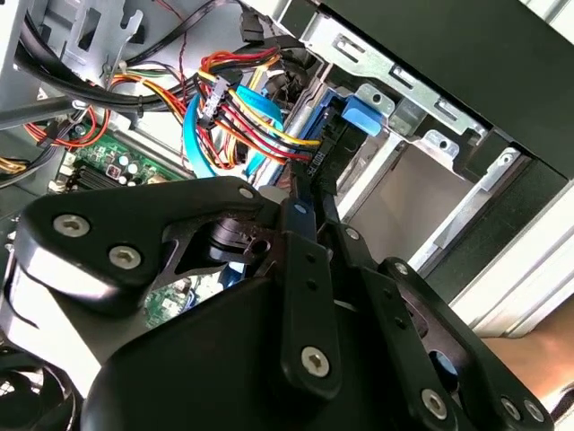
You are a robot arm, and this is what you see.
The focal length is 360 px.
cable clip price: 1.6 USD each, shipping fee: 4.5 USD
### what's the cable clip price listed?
1.6 USD each

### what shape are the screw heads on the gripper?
They're round.

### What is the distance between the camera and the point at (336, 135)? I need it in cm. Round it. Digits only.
16

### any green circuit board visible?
Yes, there is.

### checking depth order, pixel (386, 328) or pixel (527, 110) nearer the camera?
pixel (386, 328)

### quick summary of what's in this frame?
A black robot gripper is reaching into an open computer case with a green circuit board, bundled coloured wires and metal drive bays.

